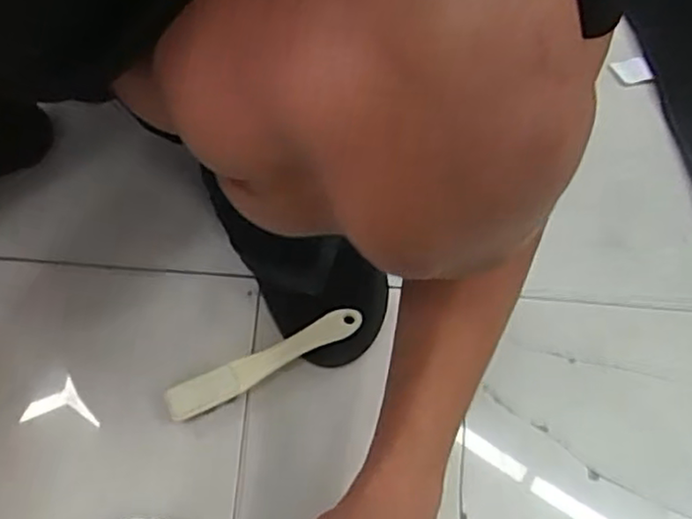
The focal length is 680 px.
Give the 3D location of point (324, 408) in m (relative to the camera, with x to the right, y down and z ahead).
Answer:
(-0.018, 0.121, 0.554)

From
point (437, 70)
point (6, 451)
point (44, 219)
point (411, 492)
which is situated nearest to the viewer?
point (437, 70)

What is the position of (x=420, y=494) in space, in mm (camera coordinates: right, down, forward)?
(44, 140, 411)

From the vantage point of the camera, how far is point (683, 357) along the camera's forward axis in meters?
0.633

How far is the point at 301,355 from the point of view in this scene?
55.4cm

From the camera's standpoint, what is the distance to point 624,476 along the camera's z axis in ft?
1.764

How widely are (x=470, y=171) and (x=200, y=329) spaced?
1.400 ft

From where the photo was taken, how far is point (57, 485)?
501 mm

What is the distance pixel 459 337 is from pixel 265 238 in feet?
0.760

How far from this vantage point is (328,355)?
1.833 feet

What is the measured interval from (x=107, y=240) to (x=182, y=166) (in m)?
0.115

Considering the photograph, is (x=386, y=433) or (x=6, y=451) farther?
(x=6, y=451)

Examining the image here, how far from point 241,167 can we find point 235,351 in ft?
1.079

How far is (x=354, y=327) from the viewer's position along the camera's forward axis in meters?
0.552

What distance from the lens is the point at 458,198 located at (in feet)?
0.668

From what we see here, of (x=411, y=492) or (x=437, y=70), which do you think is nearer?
(x=437, y=70)

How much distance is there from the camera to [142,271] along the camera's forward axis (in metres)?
0.605

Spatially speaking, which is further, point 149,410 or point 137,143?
point 137,143

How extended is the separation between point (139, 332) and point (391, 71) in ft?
1.476

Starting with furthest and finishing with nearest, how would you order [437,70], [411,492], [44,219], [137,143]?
[137,143] → [44,219] → [411,492] → [437,70]

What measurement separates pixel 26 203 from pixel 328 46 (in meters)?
0.518

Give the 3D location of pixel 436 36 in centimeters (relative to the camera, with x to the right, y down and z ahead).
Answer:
(2.5, -6.1, 18.6)

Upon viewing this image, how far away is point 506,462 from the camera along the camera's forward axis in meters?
0.547
